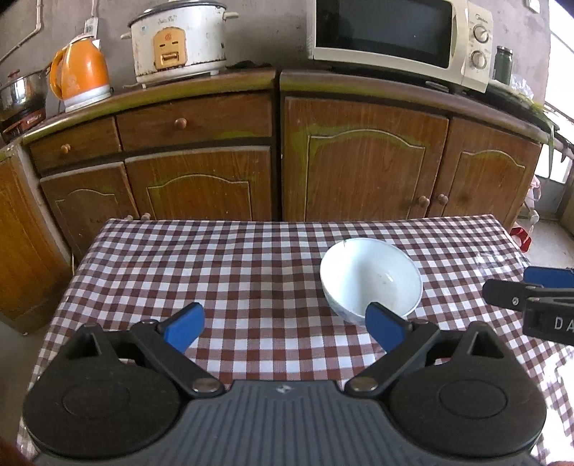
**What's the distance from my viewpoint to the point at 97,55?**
19.0 in.

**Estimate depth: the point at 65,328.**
11.0 in.

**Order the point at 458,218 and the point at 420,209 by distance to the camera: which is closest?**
The point at 458,218.

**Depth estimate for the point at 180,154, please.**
21.6 in.

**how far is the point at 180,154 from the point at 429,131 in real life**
22.0 in.

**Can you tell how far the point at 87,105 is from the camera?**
19.9 in.

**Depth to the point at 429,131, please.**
19.2 in.

